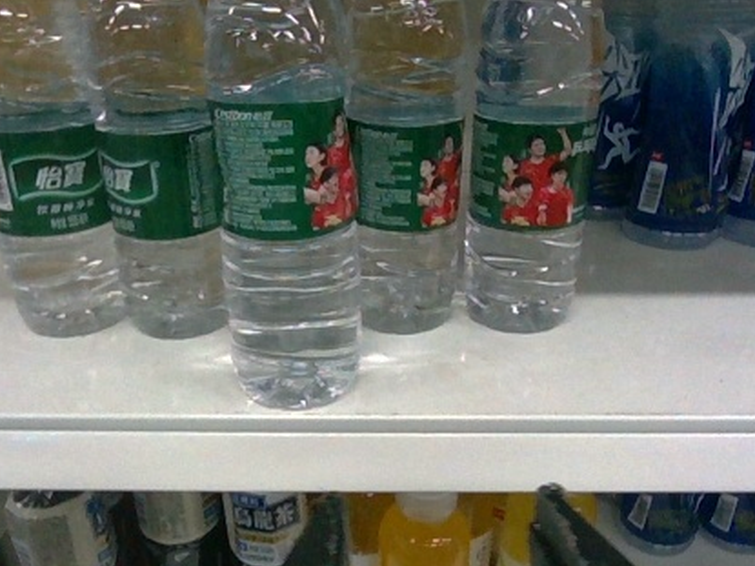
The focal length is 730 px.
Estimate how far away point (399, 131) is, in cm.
35.2
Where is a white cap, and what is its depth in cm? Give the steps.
Pixel: (419, 506)
Edge pixels: (401, 507), (455, 507)
Span in pixels = 455 − 401 = 54 px
True span ≈ 3.5 cm
Depth = focal length × true span / span in pixels = 730 × 3.5 / 54 = 47.3 cm
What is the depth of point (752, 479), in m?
0.34
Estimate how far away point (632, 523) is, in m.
0.66
